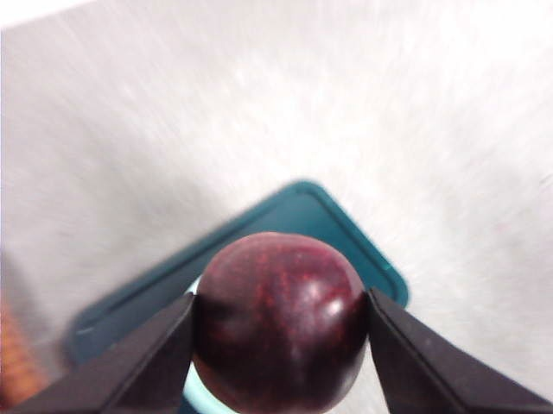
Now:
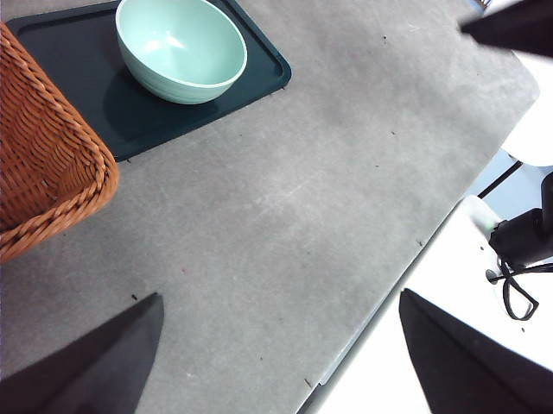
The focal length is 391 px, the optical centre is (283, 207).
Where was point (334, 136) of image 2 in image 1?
hidden
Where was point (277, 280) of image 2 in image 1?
out of view
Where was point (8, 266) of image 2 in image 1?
out of view
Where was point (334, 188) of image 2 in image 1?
out of view
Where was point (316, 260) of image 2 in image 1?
out of view
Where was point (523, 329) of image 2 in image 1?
out of view
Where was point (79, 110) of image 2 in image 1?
out of view
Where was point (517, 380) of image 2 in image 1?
on the gripper
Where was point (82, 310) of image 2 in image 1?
out of view
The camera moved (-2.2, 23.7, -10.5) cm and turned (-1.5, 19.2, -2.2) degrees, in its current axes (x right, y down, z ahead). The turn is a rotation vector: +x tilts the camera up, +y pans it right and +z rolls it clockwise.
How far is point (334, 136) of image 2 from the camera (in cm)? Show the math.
Same point in image 1: hidden, so can't triangulate
Depth by eye ≈ 48.3 cm
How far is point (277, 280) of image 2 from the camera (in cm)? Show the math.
Same point in image 1: out of view, so can't triangulate
Depth by eye ≈ 36.3 cm
